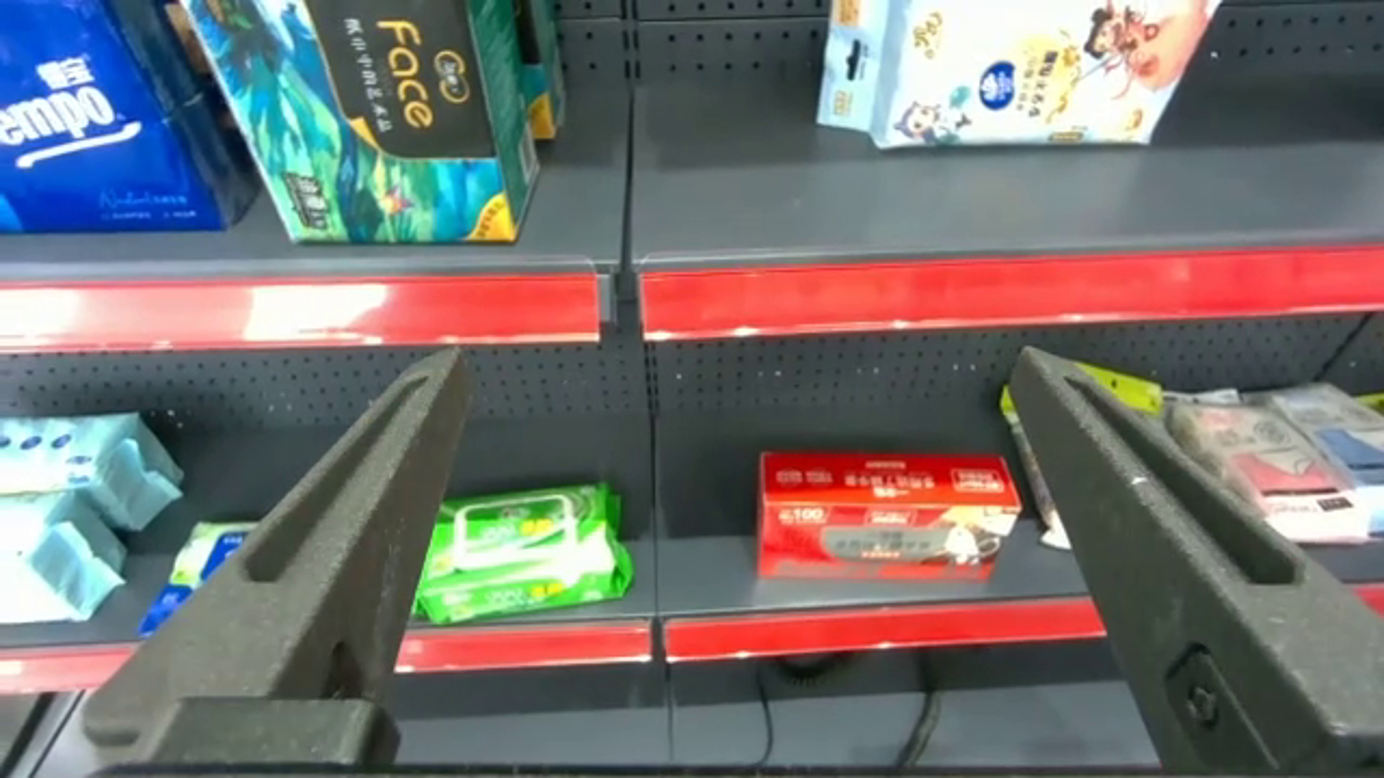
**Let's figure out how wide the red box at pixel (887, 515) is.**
5.1 in.

